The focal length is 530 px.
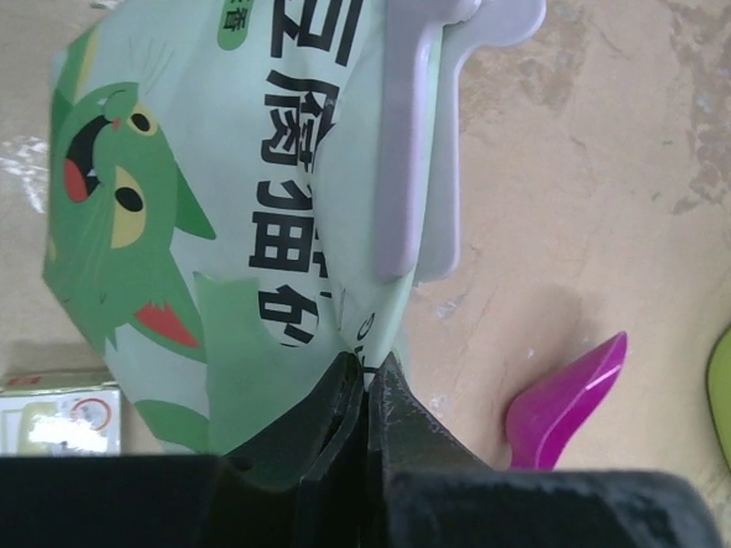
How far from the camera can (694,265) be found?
1.500 ft

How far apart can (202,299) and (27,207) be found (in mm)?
158

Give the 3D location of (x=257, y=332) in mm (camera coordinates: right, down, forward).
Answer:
(-32, 18, 163)

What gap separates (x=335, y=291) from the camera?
0.143m

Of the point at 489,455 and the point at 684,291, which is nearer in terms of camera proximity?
the point at 489,455

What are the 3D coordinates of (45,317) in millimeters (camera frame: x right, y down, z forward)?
(-163, 22, 280)

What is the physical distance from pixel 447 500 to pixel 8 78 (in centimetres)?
30.6

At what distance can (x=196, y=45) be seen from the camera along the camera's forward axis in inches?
6.22

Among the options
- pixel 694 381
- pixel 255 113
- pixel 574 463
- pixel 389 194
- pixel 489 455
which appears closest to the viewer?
pixel 389 194

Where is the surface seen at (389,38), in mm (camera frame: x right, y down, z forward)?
(6, -56, 126)

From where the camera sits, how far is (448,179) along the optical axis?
0.125 metres

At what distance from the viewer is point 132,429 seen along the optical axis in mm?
297

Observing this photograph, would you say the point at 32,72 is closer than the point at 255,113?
No

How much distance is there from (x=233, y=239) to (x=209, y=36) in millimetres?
59

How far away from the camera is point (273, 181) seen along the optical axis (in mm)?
152

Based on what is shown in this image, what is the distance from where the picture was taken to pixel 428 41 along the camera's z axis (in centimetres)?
12.2

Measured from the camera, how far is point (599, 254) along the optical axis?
1.356ft

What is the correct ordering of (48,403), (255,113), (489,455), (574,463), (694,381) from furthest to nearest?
(694,381)
(574,463)
(489,455)
(48,403)
(255,113)

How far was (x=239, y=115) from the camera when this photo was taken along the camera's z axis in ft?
0.497

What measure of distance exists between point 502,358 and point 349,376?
11.65 inches

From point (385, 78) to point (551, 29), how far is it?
0.987ft

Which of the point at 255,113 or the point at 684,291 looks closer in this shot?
the point at 255,113
